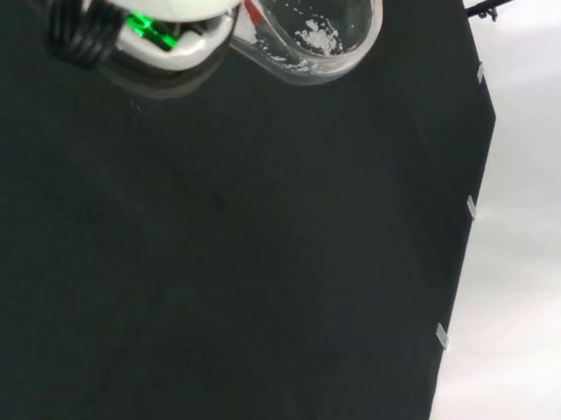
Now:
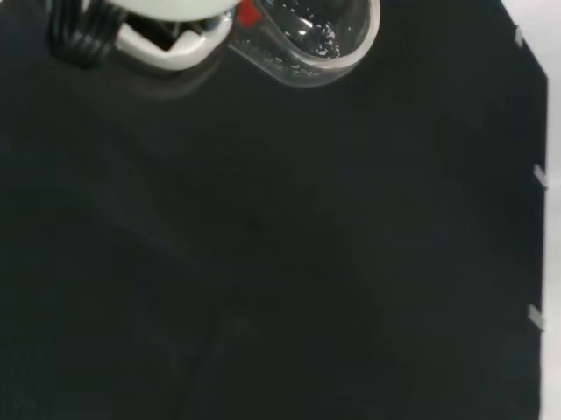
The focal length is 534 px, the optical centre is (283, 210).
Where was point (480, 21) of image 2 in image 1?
[452, 50]
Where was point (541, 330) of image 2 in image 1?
[443, 347]
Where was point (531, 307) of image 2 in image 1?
[439, 325]
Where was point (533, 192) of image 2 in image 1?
[461, 218]
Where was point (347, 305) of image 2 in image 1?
[287, 293]
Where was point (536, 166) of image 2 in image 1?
[470, 197]
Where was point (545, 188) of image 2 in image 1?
[473, 219]
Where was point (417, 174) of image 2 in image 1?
[371, 182]
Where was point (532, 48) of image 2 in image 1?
[488, 87]
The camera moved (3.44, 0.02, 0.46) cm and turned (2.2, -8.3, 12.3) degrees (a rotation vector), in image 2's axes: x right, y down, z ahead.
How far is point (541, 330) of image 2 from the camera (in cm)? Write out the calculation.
In image 1: (443, 347)
Lens distortion: small
Without the rotation = (443, 347) rotated by (-2.2, 8.3, -12.3) degrees = (564, 329)
Disparity in x = 564 - 541 = 23 px
Pixels from centre = 564 - 283 = 281 px
Depth = (focal length × move right - pixels from centre × move ahead) / disparity = (534 × 3.44 - 281 × 0.46) / 23 = (1836.96 - 129.26) / 23 = 1707.7 / 23 = 74.2 cm
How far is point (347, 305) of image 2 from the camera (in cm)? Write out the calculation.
In image 1: (287, 293)
Lens distortion: small
Without the rotation = (287, 293) rotated by (-2.2, 8.3, -12.3) degrees = (385, 304)
Disparity in x = 385 - 347 = 38 px
Pixels from centre = 385 - 283 = 102 px
Depth = (focal length × move right - pixels from centre × move ahead) / disparity = (534 × 3.44 - 102 × 0.46) / 38 = (1836.96 - 46.92) / 38 = 1790.04 / 38 = 47.1 cm
